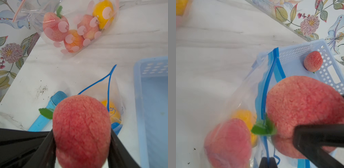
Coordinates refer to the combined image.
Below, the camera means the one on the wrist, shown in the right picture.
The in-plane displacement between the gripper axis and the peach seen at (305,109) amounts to 3.0 centimetres to the right and 4.1 centimetres up.
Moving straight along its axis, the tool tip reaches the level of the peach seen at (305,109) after 1.6 centimetres.
